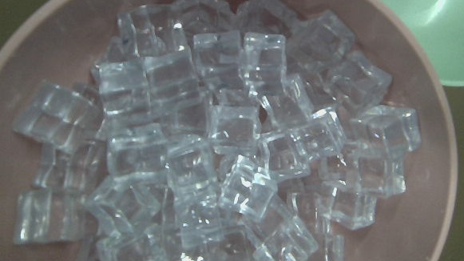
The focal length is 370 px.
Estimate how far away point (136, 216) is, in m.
0.176
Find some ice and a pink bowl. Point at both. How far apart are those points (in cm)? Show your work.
Ice: at (50, 215), depth: about 16.0 cm
Pink bowl: at (57, 43), depth: about 14.7 cm
Offset in the image plane: about 7.4 cm
Depth offset = 16.0 - 14.7 = 1.3 cm
Total distance = sqrt(offset in the image plane^2 + depth offset^2) = sqrt(7.4^2 + 1.3^2) = 7.5 cm
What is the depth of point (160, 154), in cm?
17.3
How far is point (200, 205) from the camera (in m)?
0.183
